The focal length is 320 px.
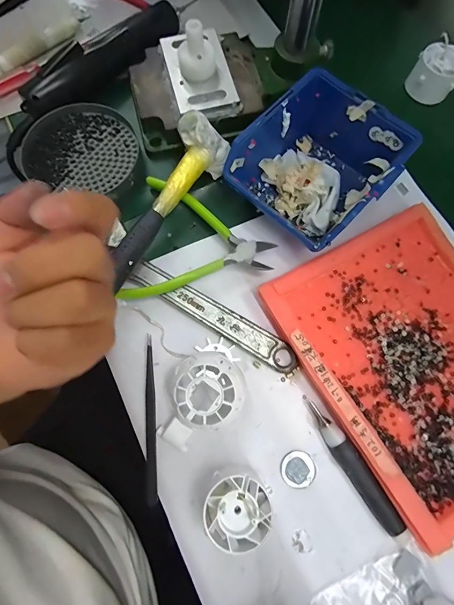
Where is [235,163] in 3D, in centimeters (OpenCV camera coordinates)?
(0.8, -12.4, 28.6)

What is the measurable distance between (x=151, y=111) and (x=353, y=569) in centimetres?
43.7

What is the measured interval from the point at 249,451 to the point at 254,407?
0.03 metres

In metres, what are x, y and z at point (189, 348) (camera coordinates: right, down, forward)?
(-0.034, 0.041, 0.288)

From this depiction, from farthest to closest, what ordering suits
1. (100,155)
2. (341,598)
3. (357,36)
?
(357,36) → (100,155) → (341,598)

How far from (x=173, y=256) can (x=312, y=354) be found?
160 mm

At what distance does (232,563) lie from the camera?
246 mm

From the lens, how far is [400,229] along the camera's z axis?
0.30 metres

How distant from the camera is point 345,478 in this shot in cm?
26.3

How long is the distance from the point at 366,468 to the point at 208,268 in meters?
0.20

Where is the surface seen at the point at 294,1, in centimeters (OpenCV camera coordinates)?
(6.2, -27.5, 29.3)

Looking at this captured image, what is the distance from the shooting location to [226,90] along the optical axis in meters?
0.32

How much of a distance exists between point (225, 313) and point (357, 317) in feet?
0.39

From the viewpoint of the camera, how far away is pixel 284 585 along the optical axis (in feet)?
0.79

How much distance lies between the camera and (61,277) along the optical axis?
145 millimetres

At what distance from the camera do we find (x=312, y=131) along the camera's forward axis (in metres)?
0.34

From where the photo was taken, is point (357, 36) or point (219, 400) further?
point (357, 36)

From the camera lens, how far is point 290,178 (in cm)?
31.0

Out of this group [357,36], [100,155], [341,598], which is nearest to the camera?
[341,598]

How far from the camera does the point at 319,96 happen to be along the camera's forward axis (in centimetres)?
31.0

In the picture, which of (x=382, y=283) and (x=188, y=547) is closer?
(x=188, y=547)

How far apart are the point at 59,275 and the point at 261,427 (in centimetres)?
20.0
